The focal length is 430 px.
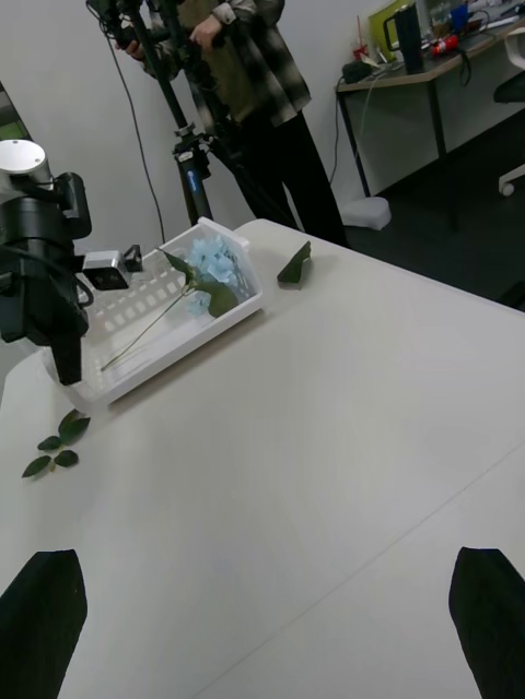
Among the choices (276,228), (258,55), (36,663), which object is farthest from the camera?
(258,55)

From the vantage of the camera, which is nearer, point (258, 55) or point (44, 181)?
point (44, 181)

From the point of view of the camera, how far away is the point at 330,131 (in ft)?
7.828

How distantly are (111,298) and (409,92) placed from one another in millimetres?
2384

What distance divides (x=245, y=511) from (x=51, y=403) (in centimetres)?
51.7

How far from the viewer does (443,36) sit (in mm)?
2001

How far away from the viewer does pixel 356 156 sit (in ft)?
8.197

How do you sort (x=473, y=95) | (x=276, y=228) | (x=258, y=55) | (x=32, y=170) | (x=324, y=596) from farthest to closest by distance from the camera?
(x=473, y=95), (x=258, y=55), (x=276, y=228), (x=32, y=170), (x=324, y=596)

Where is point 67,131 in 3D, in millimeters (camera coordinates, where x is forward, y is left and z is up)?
(1938, 863, 1001)

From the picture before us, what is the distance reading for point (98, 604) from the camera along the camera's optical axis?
42.3 cm

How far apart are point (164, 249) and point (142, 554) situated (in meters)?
0.590

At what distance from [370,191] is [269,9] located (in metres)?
1.395

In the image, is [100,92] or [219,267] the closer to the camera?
[219,267]

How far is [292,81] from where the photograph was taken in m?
1.576

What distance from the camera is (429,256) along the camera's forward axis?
78.86 inches

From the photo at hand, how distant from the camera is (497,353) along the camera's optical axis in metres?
0.461

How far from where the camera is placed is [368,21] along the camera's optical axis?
216.3 centimetres

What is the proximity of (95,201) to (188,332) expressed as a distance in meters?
1.661

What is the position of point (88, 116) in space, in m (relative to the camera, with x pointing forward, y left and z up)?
(1.936, 0.768, 1.070)

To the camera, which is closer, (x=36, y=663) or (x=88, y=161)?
(x=36, y=663)

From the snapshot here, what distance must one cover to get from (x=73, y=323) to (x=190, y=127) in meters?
1.019

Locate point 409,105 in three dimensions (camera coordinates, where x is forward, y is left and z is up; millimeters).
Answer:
(2466, -884, 1426)

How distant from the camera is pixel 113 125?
198.9 centimetres
